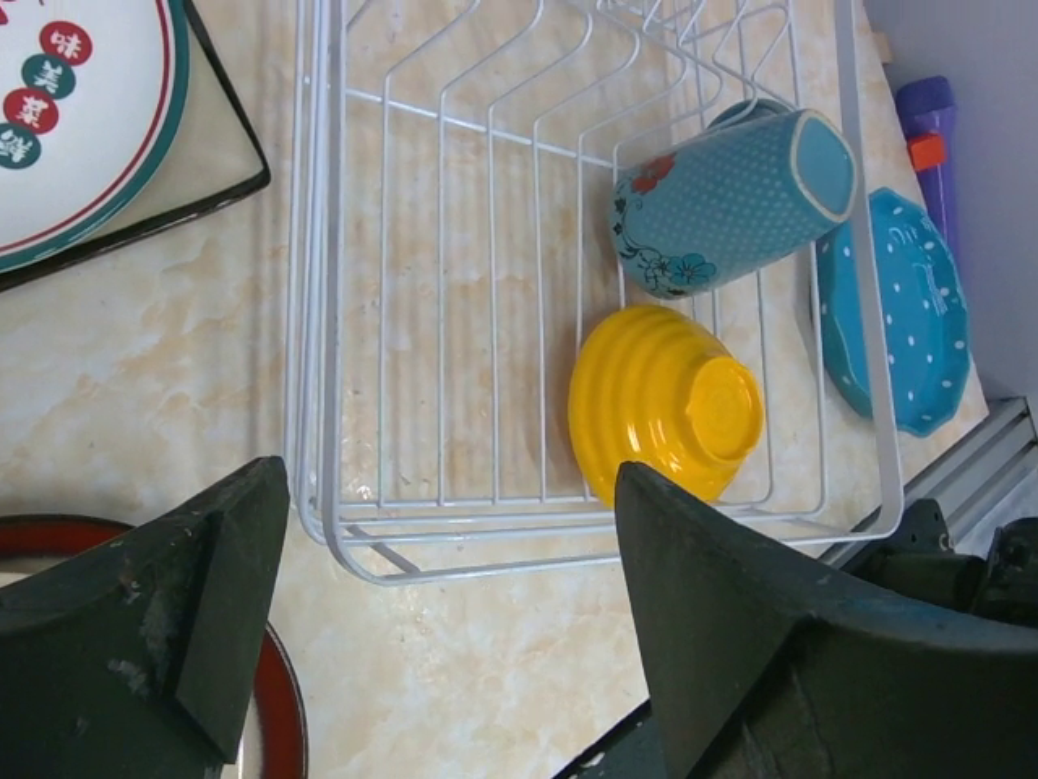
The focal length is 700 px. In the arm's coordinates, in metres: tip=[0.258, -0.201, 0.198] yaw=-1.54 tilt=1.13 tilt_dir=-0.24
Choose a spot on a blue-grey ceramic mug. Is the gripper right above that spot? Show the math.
Blue-grey ceramic mug: pixel (746, 193)
Where the gripper would land: (243, 502)
Gap right in the image ~ 0.201 m
Gap up in the image ~ 0.145 m
Image right, in the arm's axes = (cos(yaw), sin(yaw)) = (cos(-1.54), sin(-1.54)) = (0.031, -1.000)
Image up, in the arm's axes = (-sin(yaw), cos(yaw)) = (1.000, 0.031)
Move = gap right * image right + gap up * image up = 0.201 * (0.031, -1.000) + 0.145 * (1.000, 0.031) = (0.151, -0.197) m
Target = tip + move = (0.258, -0.201) + (0.151, -0.197) = (0.409, -0.398) m
Distance to move = sqrt(0.151**2 + (-0.197)**2) = 0.248 m
Lined up (within 0.02 m)? 0.248 >= 0.02, so no
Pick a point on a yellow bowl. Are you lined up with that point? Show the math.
Yellow bowl: pixel (665, 404)
Where the gripper would land: (243, 502)
Gap right in the image ~ 0.189 m
Gap up in the image ~ 0.049 m
Image right, in the arm's axes = (cos(yaw), sin(yaw)) = (cos(-1.54), sin(-1.54)) = (0.031, -1.000)
Image up, in the arm's axes = (-sin(yaw), cos(yaw)) = (1.000, 0.031)
Move = gap right * image right + gap up * image up = 0.189 * (0.031, -1.000) + 0.049 * (1.000, 0.031) = (0.055, -0.187) m
Target = tip + move = (0.258, -0.201) + (0.055, -0.187) = (0.313, -0.388) m
Distance to move = sqrt(0.055**2 + (-0.187)**2) = 0.195 m
Lined up (within 0.02 m)? 0.195 >= 0.02, so no
